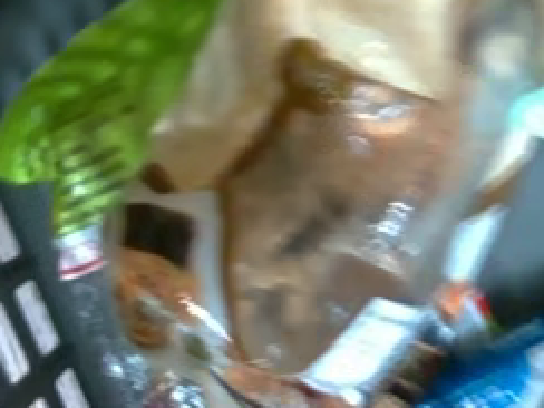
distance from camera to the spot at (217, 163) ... 19.5 cm
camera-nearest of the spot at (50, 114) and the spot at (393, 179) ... the spot at (393, 179)
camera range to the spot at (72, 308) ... 25.7 cm
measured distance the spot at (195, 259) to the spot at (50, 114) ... 8.5 cm
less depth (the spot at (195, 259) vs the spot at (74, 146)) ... the spot at (195, 259)
